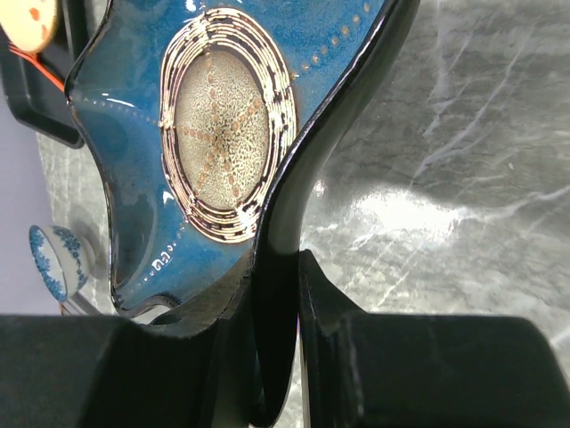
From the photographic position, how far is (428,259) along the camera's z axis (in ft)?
0.68

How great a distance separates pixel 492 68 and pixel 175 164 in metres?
0.16

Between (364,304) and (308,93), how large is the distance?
167 millimetres

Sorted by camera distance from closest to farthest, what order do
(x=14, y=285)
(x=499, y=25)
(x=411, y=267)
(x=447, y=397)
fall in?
(x=447, y=397) < (x=499, y=25) < (x=411, y=267) < (x=14, y=285)

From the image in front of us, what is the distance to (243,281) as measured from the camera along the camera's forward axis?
4.02 inches

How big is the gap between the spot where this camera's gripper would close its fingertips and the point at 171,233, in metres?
0.07

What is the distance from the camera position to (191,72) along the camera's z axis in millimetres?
168

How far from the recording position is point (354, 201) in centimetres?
22.9

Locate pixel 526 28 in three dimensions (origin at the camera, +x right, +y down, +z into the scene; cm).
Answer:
(10.4, -8.1, 15.2)

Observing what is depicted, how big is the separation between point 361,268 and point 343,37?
16.0 centimetres

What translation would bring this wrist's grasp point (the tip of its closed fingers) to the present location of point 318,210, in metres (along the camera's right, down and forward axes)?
(0.024, -0.019, 0.099)

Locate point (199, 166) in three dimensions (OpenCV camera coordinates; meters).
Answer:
(-0.046, -0.023, 0.174)

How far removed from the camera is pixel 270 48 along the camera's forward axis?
5.34 inches

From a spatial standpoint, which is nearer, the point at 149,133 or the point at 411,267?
the point at 149,133

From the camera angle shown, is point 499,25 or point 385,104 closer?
point 499,25

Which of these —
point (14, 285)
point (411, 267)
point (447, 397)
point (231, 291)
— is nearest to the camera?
point (447, 397)

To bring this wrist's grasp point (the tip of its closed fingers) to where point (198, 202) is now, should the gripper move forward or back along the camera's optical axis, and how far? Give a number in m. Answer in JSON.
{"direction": "forward", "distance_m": 0.029}

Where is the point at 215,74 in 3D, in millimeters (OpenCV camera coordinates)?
(-35, -62, 158)

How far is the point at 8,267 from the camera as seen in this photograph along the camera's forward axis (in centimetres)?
61.0

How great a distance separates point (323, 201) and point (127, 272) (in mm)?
131

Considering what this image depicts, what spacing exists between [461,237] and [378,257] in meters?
0.06

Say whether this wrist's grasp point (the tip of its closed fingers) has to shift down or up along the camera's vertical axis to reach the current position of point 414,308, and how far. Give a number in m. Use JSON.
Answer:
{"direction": "down", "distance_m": 0.043}

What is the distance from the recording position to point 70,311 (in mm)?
681

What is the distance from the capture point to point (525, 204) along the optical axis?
170 millimetres

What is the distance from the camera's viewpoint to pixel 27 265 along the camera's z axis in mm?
632

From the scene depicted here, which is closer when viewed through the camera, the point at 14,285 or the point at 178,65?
the point at 178,65

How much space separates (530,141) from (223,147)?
0.14 meters
